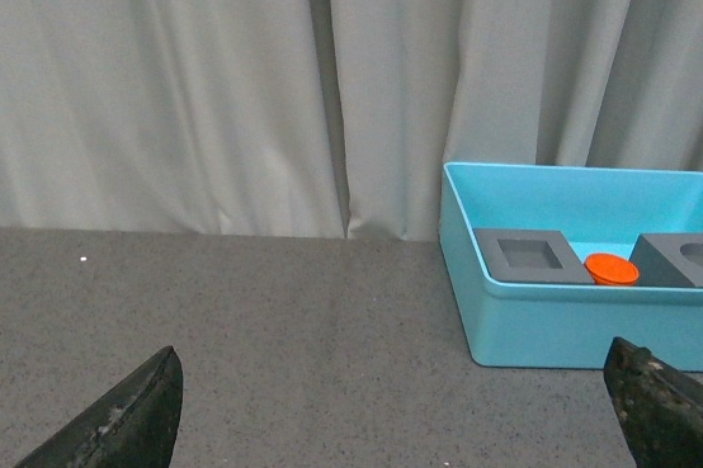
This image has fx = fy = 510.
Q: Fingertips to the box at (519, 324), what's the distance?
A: 354 mm
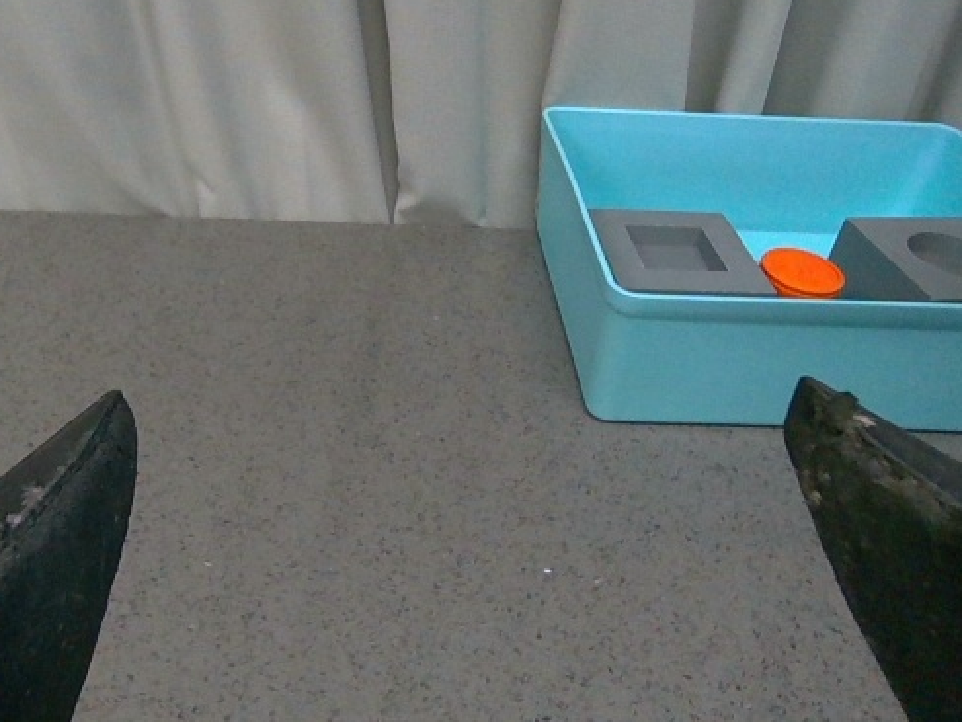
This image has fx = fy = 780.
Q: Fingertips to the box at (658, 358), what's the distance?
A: 357 mm
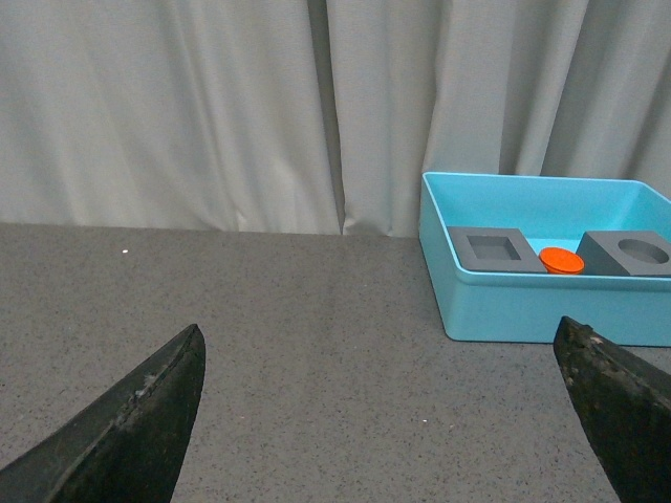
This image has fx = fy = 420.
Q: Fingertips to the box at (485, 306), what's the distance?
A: 357 mm
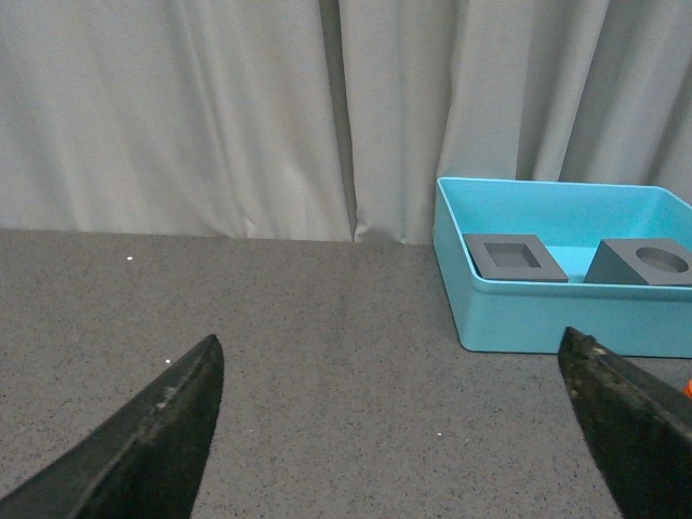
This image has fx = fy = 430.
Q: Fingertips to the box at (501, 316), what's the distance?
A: 356 mm
